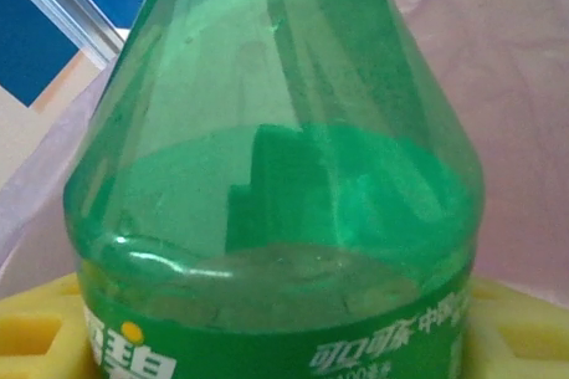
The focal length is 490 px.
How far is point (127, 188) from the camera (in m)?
0.061
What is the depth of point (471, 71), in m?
0.221
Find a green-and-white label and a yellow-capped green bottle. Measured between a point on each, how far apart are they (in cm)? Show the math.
Green-and-white label: pixel (391, 363), depth ≈ 5.5 cm
Yellow-capped green bottle: pixel (275, 189), depth ≈ 5.8 cm
Difference across the image ≈ 2.4 cm
Depth difference = 5.8 - 5.5 = 0.3 cm
Straight-line distance = sqrt(difference across the image^2 + depth difference^2) = sqrt(2.4^2 + 0.3^2) = 2.4 cm
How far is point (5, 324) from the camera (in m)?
0.071
